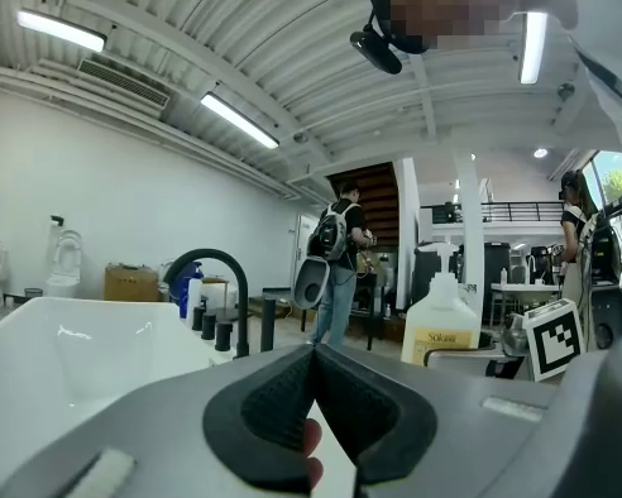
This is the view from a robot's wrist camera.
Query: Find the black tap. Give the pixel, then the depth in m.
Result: 243,297, 0.47 meters
